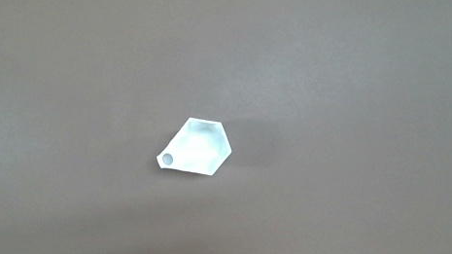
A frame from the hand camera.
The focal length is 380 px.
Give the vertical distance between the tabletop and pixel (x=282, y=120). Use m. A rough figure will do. about 0.00m
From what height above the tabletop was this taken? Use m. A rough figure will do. about 0.63m
